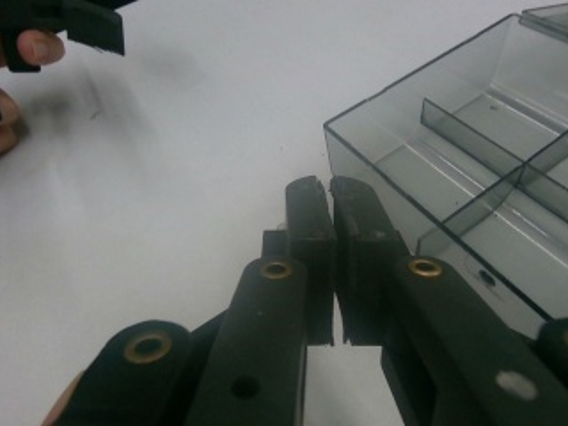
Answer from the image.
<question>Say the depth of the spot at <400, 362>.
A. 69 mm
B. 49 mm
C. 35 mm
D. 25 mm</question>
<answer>A.</answer>
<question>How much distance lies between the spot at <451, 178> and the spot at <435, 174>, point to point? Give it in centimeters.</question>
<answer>0.8 cm</answer>
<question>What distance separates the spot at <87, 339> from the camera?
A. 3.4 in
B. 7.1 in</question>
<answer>B.</answer>
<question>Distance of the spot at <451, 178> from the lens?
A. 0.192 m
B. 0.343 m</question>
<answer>A.</answer>
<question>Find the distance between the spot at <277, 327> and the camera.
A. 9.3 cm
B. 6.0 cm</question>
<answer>B.</answer>
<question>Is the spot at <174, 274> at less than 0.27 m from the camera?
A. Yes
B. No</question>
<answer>A.</answer>
